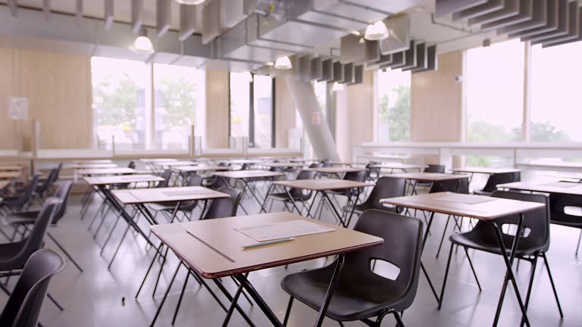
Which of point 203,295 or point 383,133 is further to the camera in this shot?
point 383,133

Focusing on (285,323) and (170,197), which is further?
(170,197)

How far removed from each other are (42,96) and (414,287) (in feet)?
36.2

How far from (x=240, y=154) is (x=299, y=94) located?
2513 mm

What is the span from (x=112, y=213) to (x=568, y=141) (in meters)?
9.49

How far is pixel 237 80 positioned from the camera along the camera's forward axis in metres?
12.9

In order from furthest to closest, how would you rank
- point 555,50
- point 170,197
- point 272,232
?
point 555,50, point 170,197, point 272,232

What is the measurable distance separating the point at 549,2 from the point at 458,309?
17.9 ft

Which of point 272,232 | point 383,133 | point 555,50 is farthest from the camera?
point 383,133

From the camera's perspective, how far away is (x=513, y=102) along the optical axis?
934 centimetres

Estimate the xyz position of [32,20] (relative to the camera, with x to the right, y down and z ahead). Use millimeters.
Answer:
(-4616, -2555, 6730)

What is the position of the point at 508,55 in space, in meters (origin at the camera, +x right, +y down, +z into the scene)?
(5.38, -2.68, 9.33)

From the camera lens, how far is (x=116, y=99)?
1107 centimetres

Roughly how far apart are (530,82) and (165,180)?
8.66 meters

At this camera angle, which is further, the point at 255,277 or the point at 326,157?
the point at 326,157

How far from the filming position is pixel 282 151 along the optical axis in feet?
40.8

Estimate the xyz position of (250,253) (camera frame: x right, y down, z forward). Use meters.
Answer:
(-0.16, 0.35, 1.47)

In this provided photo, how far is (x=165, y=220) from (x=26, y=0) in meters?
5.01

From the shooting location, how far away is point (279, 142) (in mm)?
13797

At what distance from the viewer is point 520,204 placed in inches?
97.9

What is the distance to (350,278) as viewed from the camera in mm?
2020

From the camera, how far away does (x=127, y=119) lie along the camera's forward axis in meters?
11.4

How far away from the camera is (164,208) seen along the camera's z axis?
13.8 ft
